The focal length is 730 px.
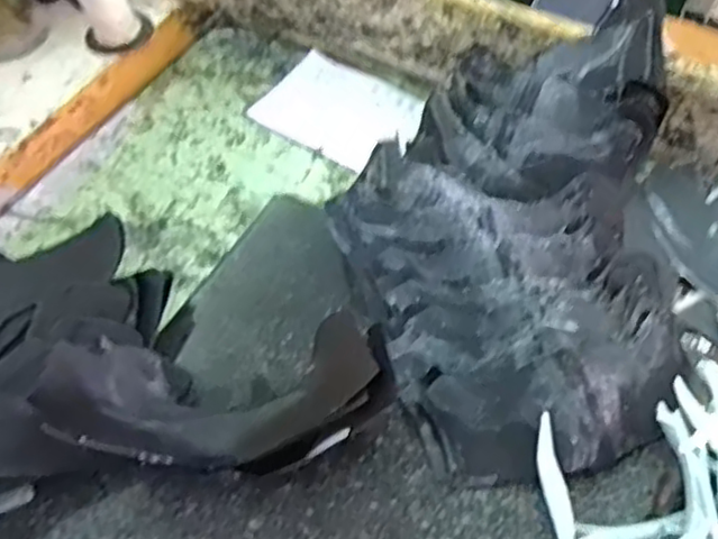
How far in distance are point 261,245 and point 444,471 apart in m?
0.22

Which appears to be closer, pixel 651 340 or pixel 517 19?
pixel 651 340

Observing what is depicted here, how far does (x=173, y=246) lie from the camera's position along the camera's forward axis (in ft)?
1.98

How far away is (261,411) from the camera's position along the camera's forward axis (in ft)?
1.50

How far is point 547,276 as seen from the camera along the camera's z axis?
45.4cm

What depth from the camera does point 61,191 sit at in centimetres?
66.2

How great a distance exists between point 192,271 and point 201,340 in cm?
9.2

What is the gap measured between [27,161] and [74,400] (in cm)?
30.7

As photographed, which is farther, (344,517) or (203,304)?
(203,304)

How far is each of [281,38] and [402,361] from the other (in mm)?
409

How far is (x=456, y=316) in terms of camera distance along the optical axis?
462 millimetres

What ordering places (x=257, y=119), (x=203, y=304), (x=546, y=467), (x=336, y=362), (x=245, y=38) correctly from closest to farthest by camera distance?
(x=546, y=467)
(x=336, y=362)
(x=203, y=304)
(x=257, y=119)
(x=245, y=38)

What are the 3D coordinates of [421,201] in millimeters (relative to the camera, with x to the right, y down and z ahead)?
(46, -45, 493)

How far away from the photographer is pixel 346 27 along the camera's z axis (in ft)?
2.21

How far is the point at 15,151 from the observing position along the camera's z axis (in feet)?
2.16

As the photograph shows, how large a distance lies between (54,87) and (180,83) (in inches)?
4.02

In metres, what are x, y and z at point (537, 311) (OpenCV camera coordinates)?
(0.109, 0.026, 0.427)

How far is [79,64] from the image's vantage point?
27.85 inches

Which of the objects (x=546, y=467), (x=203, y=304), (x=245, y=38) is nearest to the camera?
(x=546, y=467)

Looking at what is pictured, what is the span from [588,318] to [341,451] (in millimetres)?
170

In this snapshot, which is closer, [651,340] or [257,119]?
[651,340]

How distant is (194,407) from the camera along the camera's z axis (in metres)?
0.48

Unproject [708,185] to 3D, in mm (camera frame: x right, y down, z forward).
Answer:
(270, -64, 526)
